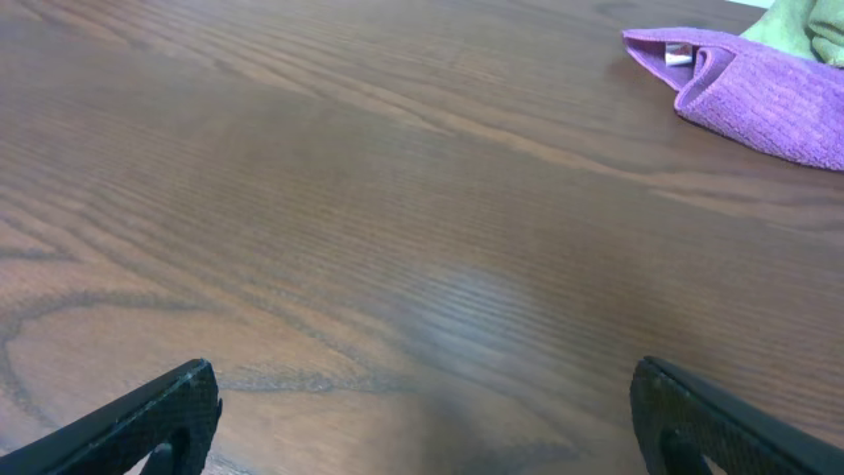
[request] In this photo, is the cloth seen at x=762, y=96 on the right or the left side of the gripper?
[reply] right
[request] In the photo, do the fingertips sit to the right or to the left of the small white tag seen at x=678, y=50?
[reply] left
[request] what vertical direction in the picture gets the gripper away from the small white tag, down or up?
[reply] down
